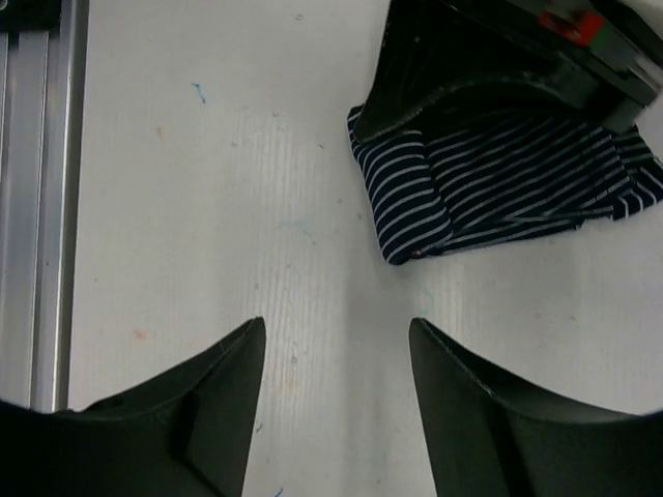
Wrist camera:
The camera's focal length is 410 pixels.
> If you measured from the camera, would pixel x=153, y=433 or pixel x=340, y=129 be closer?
pixel x=153, y=433
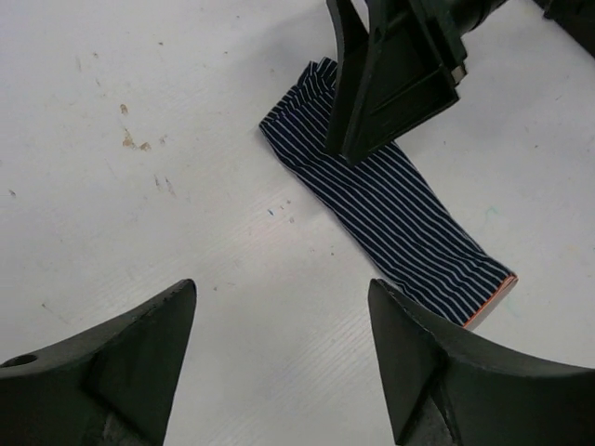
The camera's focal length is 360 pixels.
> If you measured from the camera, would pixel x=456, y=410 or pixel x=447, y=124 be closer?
pixel x=456, y=410
